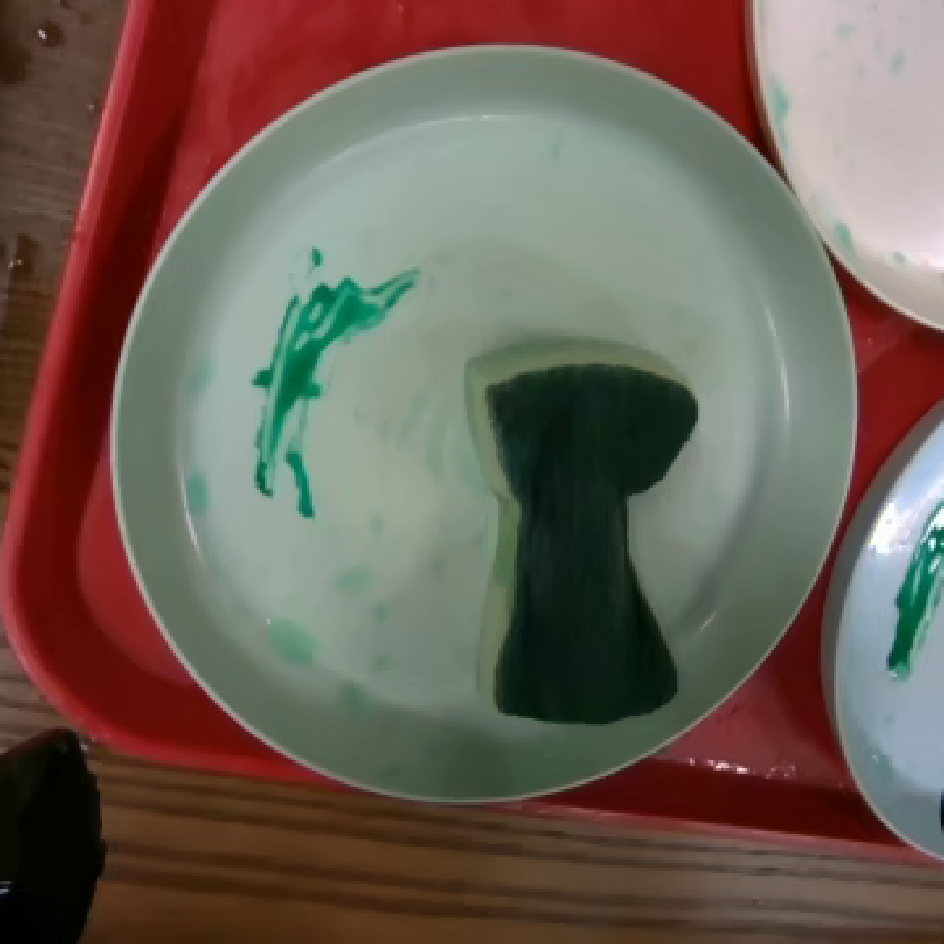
<question>How far do I need to slide sideways to line up with the green sponge near column 583, row 405?</question>
<answer>1.4 centimetres right, more or less.</answer>
<question>Along the direction of approach, how far does the green sponge near column 583, row 405 lie ahead of the tips?</question>
<answer>Still 11.1 centimetres.</answer>
